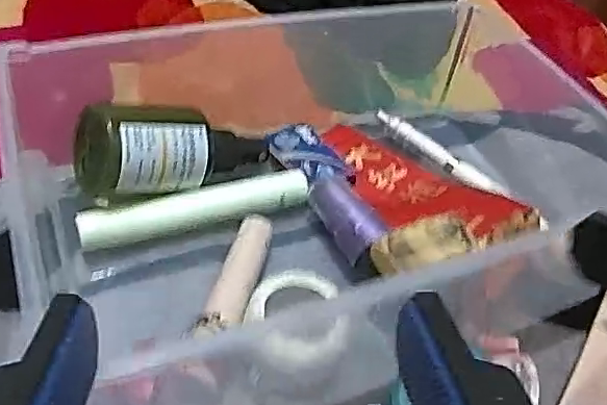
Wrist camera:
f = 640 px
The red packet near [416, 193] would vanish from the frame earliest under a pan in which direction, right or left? left
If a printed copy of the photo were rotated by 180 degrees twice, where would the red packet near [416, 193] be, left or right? right
